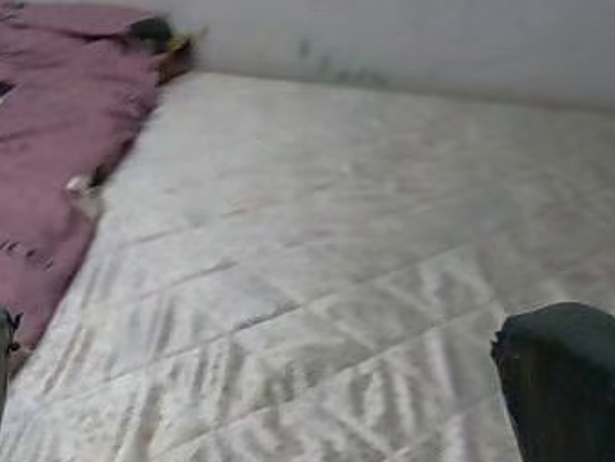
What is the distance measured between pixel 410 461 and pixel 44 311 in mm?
350

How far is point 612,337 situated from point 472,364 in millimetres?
632

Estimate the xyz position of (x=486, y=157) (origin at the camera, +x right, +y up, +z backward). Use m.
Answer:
(0.255, 0.104, -1.151)

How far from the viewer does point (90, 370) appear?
0.613 metres

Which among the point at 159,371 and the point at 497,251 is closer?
the point at 159,371

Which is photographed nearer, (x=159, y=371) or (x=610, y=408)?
(x=610, y=408)

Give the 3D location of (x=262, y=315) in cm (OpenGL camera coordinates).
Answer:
(-4.5, -8.3, -72.1)

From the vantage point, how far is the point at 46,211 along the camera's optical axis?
0.790 metres

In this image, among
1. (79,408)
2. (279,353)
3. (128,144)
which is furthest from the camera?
(128,144)

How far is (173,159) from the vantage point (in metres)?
1.014

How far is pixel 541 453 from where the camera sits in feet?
0.314

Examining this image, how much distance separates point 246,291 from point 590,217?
49.8 centimetres

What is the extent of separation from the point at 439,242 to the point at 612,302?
190 mm

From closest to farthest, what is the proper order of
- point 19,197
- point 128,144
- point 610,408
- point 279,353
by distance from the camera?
point 610,408 < point 279,353 < point 19,197 < point 128,144

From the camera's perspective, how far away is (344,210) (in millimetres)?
943

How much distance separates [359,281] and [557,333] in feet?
2.323

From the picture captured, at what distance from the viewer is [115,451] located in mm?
536

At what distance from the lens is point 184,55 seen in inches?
53.10

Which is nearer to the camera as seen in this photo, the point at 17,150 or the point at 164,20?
the point at 17,150

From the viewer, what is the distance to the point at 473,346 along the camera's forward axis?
72.5cm

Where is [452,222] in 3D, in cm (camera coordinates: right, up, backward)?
(17.2, 0.8, -94.9)

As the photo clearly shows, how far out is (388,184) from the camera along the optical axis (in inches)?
40.35

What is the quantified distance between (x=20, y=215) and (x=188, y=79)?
599 millimetres
